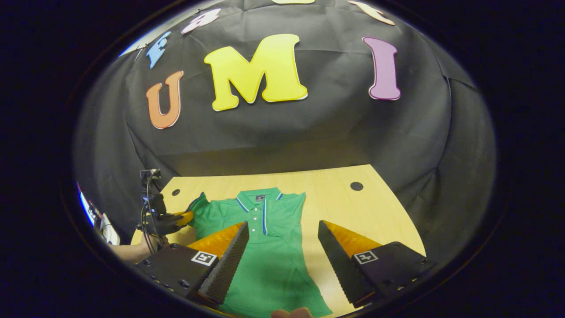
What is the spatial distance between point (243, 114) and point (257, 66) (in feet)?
0.683

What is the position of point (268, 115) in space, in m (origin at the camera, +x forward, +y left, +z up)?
(0.471, 0.053, 0.187)

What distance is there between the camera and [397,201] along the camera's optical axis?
39.4 cm

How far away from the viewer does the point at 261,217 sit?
1.454 ft

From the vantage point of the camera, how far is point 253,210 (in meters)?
0.470

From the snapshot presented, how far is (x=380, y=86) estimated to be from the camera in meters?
0.339

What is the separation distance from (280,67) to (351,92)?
25.2cm

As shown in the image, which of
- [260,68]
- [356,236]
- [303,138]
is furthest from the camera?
[303,138]

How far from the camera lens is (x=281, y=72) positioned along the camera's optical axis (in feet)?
1.227

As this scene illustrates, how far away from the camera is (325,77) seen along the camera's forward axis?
14.48 inches

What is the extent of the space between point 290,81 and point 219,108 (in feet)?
0.924

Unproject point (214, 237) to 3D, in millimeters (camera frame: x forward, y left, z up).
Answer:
(99, 62, -76)

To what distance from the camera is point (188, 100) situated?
0.439 metres

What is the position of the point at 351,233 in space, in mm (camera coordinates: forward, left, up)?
(100, -60, -72)

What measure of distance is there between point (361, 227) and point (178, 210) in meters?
0.720

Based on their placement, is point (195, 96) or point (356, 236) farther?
point (195, 96)

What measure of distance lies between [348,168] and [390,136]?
27.7 centimetres

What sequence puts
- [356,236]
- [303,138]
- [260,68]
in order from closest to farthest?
[356,236], [260,68], [303,138]

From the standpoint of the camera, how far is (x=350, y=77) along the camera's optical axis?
0.351 m

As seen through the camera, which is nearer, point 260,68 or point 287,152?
point 260,68

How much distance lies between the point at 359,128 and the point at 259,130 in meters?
0.386

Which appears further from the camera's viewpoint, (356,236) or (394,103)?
(394,103)

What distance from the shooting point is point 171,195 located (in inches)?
21.70
